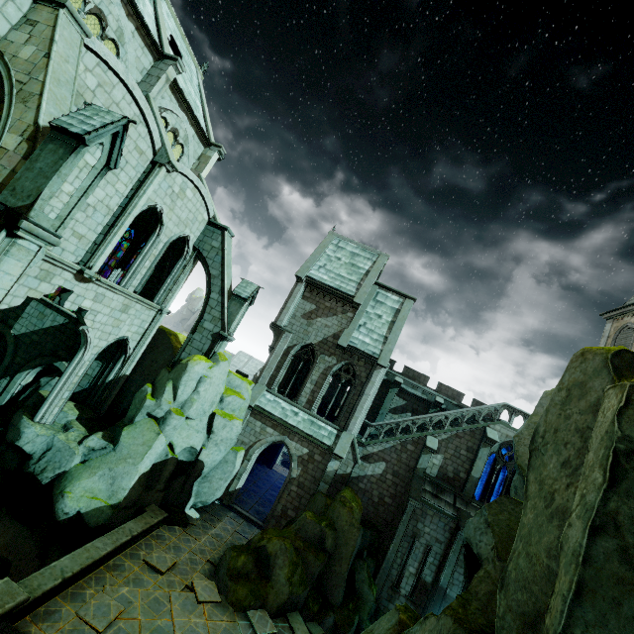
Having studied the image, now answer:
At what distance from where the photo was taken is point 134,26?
14.8 metres

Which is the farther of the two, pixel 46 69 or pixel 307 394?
pixel 307 394

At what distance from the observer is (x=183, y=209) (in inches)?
705

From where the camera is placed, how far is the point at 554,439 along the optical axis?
17.6 ft

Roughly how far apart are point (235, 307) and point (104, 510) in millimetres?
11139

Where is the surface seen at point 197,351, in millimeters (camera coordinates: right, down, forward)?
(-6825, 1954, 18125)

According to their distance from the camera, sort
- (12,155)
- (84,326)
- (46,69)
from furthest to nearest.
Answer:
(84,326) → (46,69) → (12,155)

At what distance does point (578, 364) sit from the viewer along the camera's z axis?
5.51 meters

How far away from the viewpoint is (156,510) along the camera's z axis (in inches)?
594

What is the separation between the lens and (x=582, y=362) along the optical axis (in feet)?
17.8

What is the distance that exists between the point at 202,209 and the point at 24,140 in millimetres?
11834

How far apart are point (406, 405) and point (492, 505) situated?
17.1m

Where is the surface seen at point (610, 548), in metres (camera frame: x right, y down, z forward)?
(3.04, 2.40, 3.29)

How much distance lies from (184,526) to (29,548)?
6.78 m

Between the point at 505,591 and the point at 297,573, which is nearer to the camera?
the point at 505,591

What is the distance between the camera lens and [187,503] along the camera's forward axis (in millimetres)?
17484

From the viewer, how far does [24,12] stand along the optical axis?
8.94 meters

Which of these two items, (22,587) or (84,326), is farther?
(84,326)

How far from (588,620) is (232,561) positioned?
14.9m

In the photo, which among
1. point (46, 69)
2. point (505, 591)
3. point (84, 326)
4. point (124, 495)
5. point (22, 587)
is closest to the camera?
point (505, 591)

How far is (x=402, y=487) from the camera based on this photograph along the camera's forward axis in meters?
20.8

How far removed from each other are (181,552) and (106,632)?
498cm

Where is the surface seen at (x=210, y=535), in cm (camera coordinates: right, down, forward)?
(-558, 1144, 1661)
